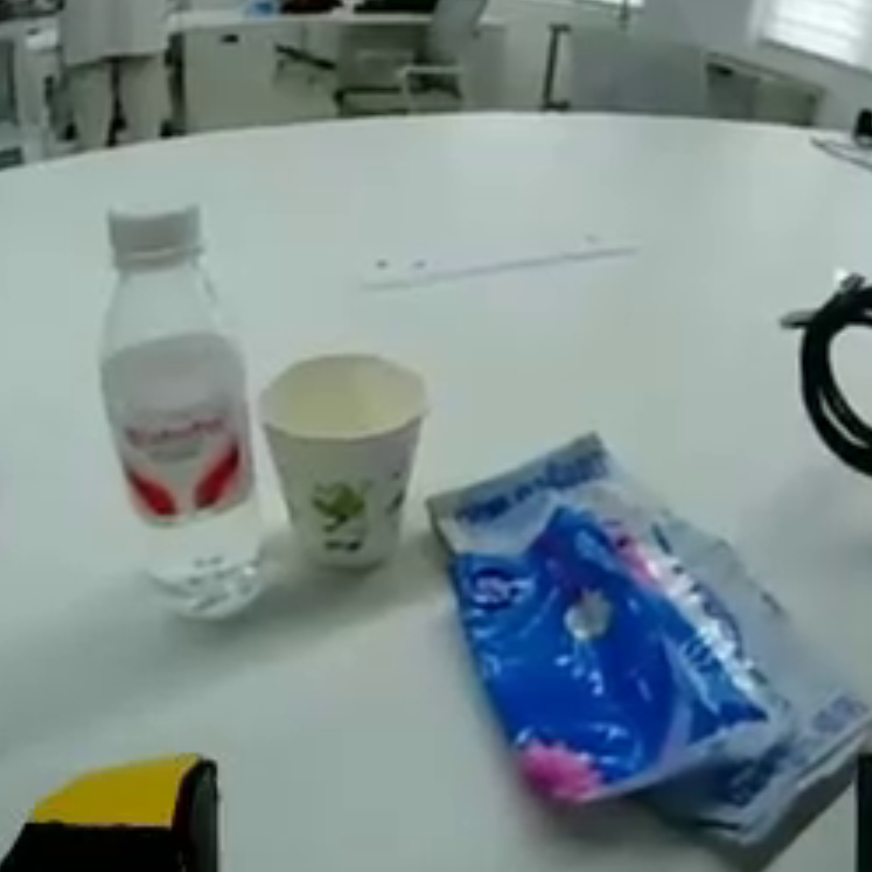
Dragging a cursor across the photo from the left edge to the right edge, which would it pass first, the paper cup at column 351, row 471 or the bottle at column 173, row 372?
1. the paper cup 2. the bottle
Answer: 2
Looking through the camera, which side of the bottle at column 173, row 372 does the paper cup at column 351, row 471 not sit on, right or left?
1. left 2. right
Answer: 1
